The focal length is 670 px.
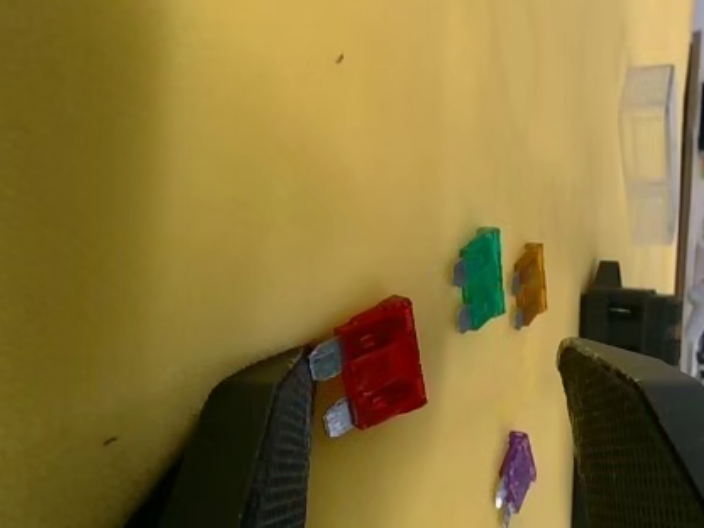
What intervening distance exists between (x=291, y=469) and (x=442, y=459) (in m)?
0.066

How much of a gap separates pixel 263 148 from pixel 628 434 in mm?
55

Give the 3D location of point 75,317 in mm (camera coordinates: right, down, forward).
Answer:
(-26, 5, 62)

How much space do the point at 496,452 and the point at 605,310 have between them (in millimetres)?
107

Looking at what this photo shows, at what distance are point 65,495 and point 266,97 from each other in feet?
0.166

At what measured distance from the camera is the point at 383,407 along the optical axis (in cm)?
10.1

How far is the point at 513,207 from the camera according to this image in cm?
17.0

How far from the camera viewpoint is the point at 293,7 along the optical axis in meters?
0.087

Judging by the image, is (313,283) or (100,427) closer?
(100,427)

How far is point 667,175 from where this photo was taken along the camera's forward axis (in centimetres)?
33.5

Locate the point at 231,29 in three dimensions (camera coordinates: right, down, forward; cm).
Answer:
(-1.4, -2.7, 7.7)

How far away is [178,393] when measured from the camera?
72 mm

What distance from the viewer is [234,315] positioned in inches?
3.10

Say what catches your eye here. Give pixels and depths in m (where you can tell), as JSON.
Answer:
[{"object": "clear cover", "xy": [649, 148]}, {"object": "red fuse", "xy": [378, 364], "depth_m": 0.099}]

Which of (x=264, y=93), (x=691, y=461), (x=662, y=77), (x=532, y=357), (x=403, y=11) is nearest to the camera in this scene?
(x=691, y=461)

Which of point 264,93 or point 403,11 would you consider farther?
point 403,11

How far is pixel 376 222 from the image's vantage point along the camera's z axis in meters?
0.106

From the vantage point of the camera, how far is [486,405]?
0.156m
